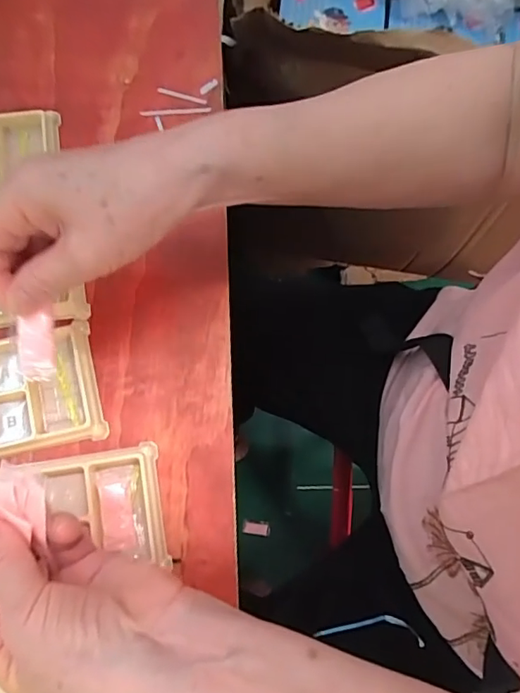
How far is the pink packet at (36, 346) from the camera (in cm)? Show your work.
Opposite edges: (35, 313), (41, 382)
Actual size ≈ 4.0 cm
Size in the image = √((41 − 35)² + (382 − 313)²) = 69 px
Focal length ≈ 520 px
Distance from the camera = focal length × actual size / size in the image = 520 × 4.0 / 69 = 30.1 cm
